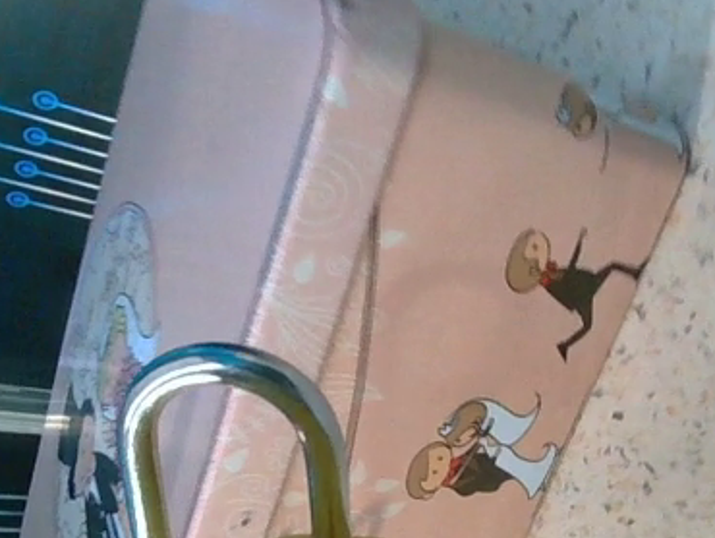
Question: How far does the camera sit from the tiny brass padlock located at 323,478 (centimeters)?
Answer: 8.1cm

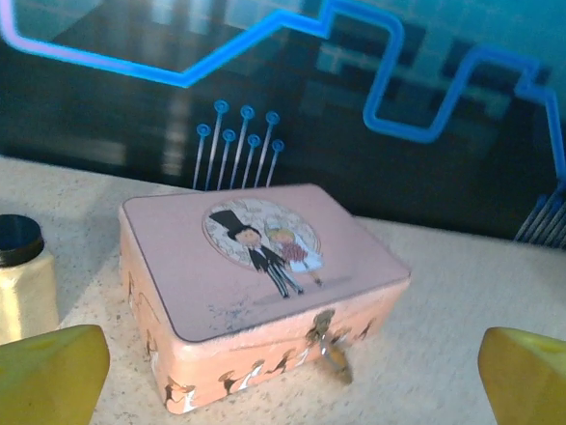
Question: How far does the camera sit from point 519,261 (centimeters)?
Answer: 64.2cm

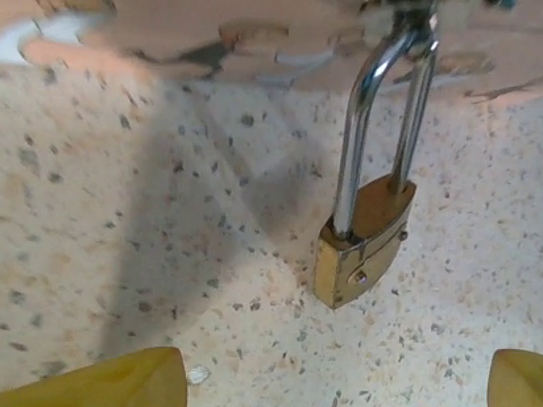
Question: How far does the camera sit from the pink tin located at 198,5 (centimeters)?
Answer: 8.4cm

